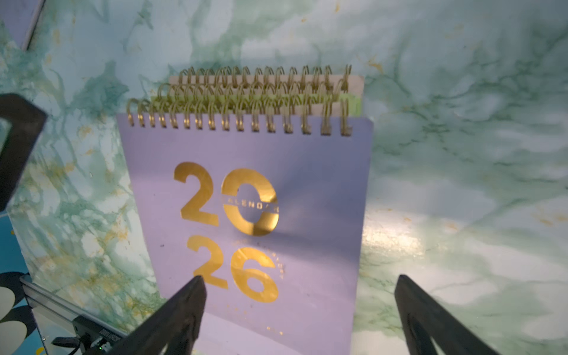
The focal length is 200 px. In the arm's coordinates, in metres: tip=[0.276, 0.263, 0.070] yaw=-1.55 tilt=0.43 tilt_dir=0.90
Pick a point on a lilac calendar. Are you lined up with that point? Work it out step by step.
Lilac calendar: pixel (251, 202)
Spot straight below the gripper: (302, 272)
Gap right in the image ~ -0.028 m
Gap up in the image ~ 0.034 m
Image right, in the arm's axes = (cos(yaw), sin(yaw)) = (cos(-1.55), sin(-1.55)) = (0.021, -1.000)
Image up, in the arm's axes = (-sin(yaw), cos(yaw)) = (1.000, 0.021)
Move = gap right * image right + gap up * image up = -0.028 * (0.021, -1.000) + 0.034 * (1.000, 0.021) = (0.033, 0.029) m
Target = tip + move = (0.276, 0.263) + (0.033, 0.029) = (0.309, 0.292) m
Distance to move = sqrt(0.033**2 + 0.029**2) = 0.044 m
Lined up (within 0.02 m)? 0.044 >= 0.02, so no
